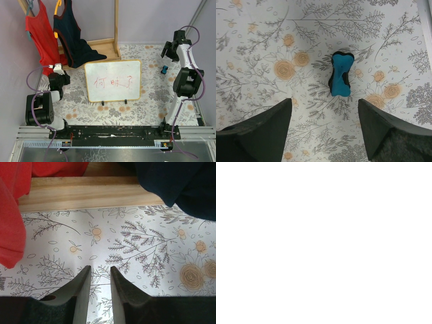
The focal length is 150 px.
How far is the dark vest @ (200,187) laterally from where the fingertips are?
0.06m to the right
